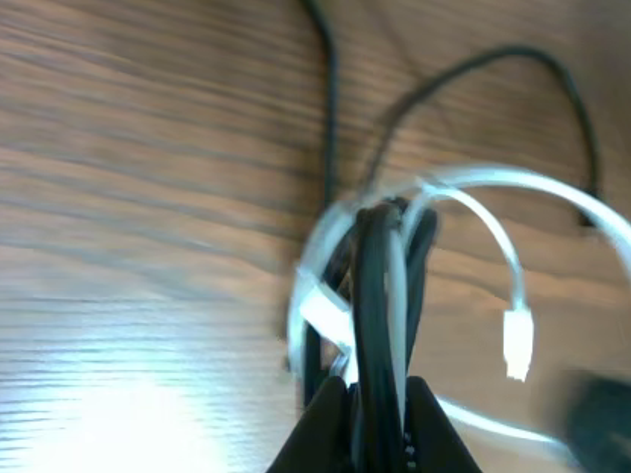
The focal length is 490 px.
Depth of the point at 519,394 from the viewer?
Close to 0.288 m.
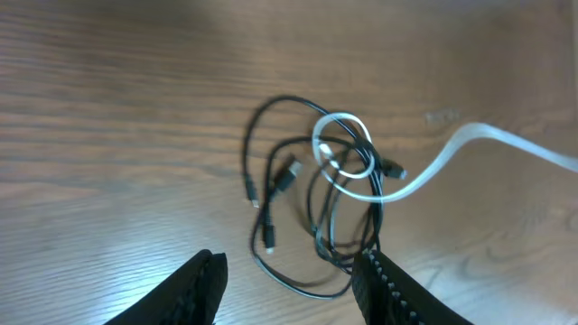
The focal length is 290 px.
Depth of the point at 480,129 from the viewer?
Close to 0.482 m.
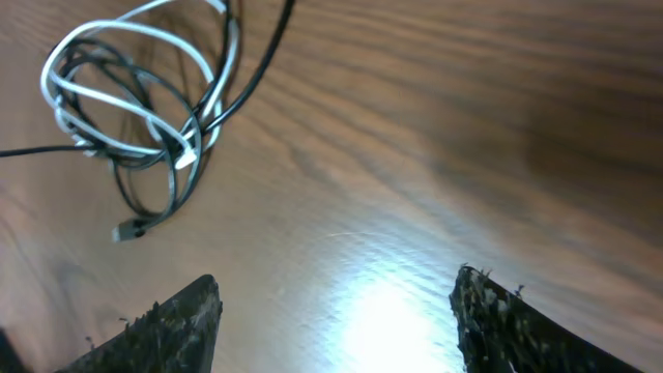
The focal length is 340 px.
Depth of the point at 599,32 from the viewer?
Close to 0.123 m.
